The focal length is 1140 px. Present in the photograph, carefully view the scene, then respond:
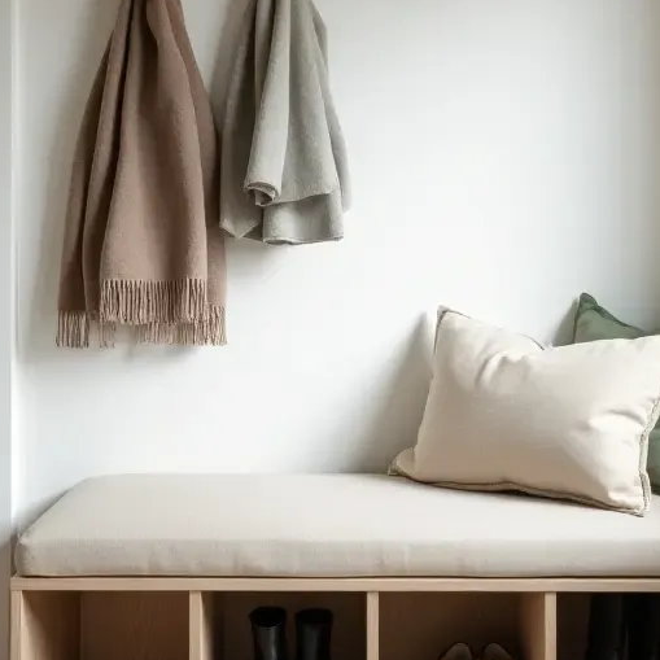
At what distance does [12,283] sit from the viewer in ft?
7.80

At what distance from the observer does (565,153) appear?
2393 mm

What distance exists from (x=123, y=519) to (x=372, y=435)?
23.4 inches

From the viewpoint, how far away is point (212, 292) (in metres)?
2.33

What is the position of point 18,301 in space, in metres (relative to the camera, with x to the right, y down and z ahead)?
(-0.65, -0.06, 2.41)

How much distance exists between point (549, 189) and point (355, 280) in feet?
1.49

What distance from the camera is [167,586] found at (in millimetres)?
2034

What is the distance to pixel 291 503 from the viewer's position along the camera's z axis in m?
2.12

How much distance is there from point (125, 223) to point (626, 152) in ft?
3.47

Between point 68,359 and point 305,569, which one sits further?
point 68,359

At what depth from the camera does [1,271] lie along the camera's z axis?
236 cm

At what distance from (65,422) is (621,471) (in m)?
1.15

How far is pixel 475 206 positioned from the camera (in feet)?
7.88

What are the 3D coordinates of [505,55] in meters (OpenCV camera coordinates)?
(0.37, -0.58, 2.38)

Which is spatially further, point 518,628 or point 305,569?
point 518,628

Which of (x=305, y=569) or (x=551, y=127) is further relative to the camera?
(x=551, y=127)

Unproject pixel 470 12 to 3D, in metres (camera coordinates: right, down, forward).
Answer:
(0.30, -0.67, 2.37)

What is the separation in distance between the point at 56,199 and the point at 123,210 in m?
0.24

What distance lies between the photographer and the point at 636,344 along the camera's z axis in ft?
7.11

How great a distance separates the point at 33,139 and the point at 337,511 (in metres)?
1.02

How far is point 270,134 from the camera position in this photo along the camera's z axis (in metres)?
2.19
